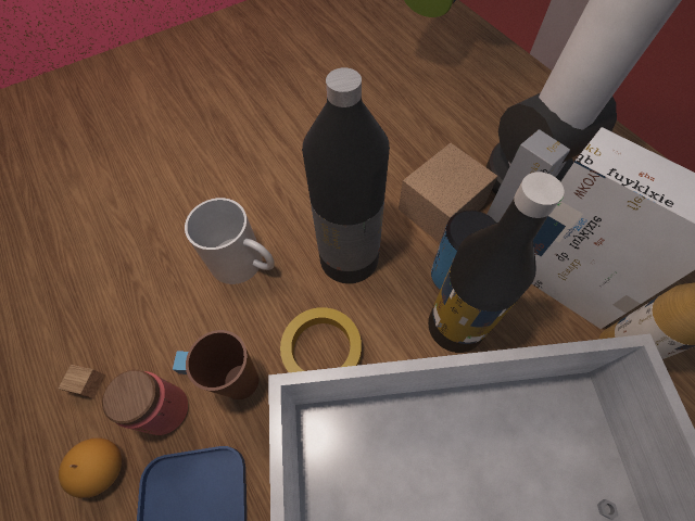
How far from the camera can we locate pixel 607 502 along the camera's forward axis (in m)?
0.459

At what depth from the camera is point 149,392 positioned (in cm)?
44.0

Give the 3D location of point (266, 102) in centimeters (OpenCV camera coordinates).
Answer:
(-15.2, -29.7, 78.3)

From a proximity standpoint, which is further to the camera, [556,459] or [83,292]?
[83,292]

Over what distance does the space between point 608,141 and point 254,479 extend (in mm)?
533

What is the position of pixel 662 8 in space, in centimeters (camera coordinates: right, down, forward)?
(30.0, -24.0, 39.7)

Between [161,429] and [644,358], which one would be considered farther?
[161,429]

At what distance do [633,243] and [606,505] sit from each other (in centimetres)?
29.3

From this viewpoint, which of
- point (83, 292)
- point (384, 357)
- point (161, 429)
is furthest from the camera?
point (83, 292)

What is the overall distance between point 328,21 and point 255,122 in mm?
324

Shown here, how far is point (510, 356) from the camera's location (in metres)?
0.428

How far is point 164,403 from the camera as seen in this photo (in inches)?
18.00

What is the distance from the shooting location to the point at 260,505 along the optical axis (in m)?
0.474

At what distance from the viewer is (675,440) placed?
40.2 centimetres

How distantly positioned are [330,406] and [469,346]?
7.53 inches

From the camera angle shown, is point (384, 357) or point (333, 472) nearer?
point (333, 472)

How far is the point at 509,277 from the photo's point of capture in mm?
373

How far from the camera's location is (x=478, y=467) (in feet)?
1.593

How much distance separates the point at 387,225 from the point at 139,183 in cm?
41.9

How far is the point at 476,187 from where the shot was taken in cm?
59.0

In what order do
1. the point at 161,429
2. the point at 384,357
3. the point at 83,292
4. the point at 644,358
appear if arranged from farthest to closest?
the point at 83,292 → the point at 384,357 → the point at 161,429 → the point at 644,358

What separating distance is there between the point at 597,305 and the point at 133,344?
2.021 ft

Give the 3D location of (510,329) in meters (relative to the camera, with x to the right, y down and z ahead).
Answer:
(0.222, 0.094, 0.566)
